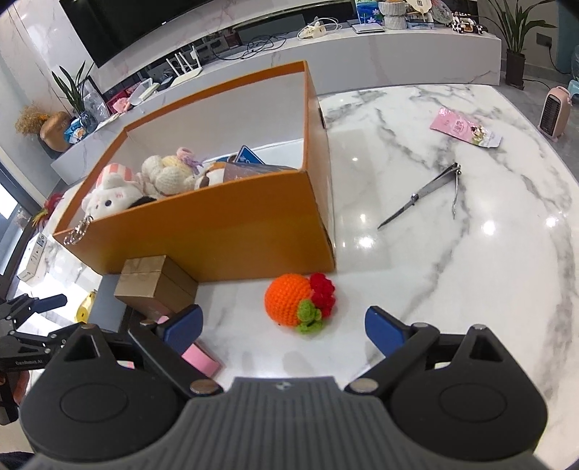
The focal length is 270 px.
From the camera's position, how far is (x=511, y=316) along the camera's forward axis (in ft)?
0.516

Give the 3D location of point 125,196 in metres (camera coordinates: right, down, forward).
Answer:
(-0.160, -0.047, 0.237)

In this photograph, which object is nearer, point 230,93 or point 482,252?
point 482,252

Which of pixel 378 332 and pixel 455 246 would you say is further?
pixel 455 246

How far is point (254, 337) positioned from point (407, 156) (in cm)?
26.2

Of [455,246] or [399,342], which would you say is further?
[455,246]

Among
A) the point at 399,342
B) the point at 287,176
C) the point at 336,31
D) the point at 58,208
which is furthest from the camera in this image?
the point at 336,31

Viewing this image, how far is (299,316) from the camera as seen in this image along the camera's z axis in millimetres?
184

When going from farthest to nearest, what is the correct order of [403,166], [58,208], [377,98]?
[58,208] → [377,98] → [403,166]

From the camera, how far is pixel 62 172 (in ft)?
5.873

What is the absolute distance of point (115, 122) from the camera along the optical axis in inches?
55.59

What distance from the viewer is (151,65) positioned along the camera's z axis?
4.376 ft

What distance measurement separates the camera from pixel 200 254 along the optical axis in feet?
0.722

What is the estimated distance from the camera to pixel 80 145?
1.559 m

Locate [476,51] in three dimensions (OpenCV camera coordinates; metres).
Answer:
(0.992, -0.991, 0.860)

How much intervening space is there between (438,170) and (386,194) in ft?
0.247

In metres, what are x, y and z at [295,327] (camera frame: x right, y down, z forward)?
(0.008, 0.064, 0.199)

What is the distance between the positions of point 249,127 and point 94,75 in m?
1.957

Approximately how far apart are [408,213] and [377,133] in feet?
0.479

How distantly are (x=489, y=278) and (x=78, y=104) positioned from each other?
2285 mm

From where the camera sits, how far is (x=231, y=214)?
17.5 centimetres

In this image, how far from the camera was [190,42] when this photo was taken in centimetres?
122.2

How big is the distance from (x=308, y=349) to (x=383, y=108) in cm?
36.0
